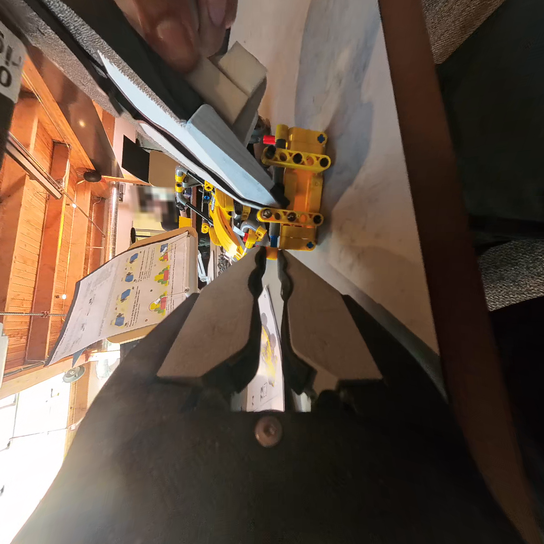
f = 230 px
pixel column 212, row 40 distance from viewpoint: 5.0 inches
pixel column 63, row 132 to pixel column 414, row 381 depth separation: 183.3 inches
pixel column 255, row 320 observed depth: 3.3 inches
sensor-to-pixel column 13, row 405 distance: 163.1 inches
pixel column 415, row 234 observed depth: 3.3 inches
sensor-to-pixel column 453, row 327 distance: 3.1 inches
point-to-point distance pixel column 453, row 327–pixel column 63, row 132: 276.1 inches
